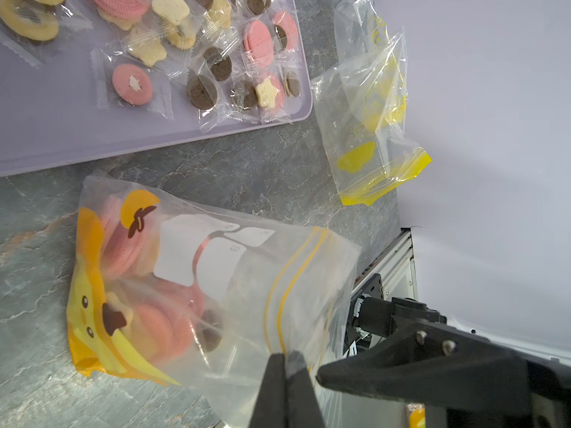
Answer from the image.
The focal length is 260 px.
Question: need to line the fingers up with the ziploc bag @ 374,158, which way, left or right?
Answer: right

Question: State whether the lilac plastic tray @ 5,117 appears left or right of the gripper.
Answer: left

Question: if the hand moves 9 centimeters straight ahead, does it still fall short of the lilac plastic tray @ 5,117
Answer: yes

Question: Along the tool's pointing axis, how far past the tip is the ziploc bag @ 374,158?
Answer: approx. 32.5 centimeters

